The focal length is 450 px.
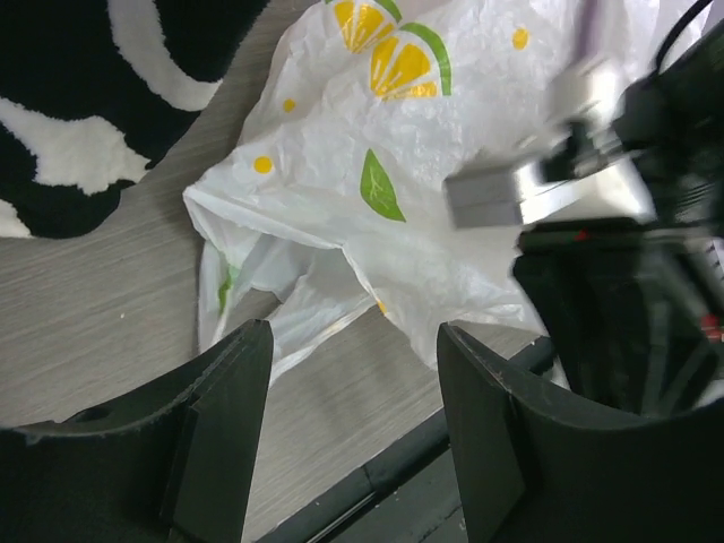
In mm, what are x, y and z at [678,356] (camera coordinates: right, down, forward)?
(153, 40, 214)

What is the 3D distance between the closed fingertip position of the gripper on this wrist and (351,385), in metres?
0.291

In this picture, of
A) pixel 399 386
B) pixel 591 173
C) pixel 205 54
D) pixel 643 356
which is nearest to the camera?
pixel 205 54

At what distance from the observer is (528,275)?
0.217m

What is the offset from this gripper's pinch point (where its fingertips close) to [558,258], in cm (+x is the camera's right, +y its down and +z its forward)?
(9.5, -2.5, 5.9)

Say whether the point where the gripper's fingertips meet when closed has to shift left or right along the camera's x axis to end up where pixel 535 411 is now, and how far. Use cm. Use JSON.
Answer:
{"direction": "right", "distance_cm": 3.1}

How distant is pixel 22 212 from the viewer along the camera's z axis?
0.855ft

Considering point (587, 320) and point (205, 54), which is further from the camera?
point (587, 320)

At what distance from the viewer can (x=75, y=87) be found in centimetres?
17.0

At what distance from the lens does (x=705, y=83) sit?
0.626 feet

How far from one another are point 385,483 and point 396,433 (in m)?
0.050

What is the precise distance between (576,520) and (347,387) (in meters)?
0.372

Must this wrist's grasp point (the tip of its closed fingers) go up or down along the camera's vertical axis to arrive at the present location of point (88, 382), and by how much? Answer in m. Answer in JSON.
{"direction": "down", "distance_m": 0.063}

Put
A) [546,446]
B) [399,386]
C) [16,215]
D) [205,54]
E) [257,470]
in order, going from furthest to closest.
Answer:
[399,386], [257,470], [16,215], [205,54], [546,446]

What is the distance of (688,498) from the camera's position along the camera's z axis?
0.042 m

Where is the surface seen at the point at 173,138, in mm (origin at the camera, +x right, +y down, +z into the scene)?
(-115, -82, 267)

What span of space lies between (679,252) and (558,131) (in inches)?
3.12

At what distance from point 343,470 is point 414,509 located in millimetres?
93

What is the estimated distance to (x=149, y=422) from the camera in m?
0.066

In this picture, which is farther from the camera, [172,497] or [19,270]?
[19,270]

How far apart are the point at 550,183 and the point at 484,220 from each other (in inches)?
1.09

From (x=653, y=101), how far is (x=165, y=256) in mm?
343

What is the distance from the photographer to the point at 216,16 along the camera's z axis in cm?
12.7

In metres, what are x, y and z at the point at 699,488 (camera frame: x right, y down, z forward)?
(0.031, 0.020, 0.041)

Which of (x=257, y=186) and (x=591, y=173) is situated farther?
(x=257, y=186)

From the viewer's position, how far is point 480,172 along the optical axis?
17.3cm

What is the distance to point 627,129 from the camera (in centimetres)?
22.6
